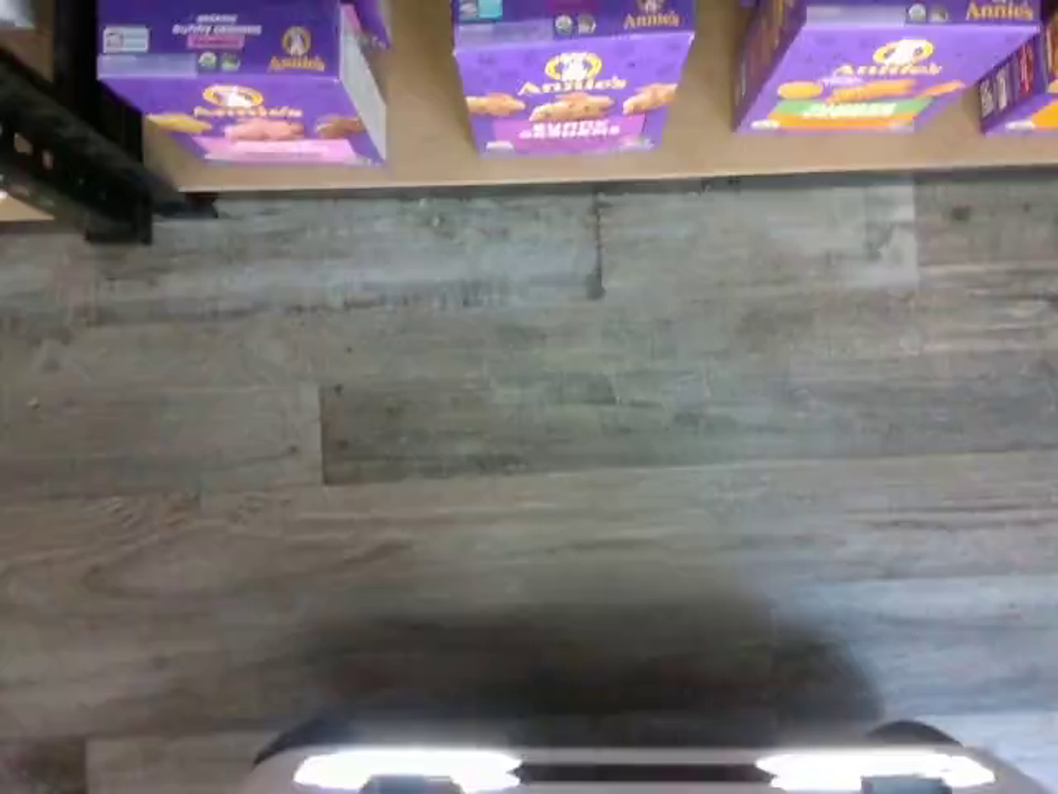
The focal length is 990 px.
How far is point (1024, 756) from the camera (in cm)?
81.3
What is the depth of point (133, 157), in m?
0.69
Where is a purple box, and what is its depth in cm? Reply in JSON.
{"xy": [564, 75], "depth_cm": 61.5}
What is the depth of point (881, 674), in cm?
81.7
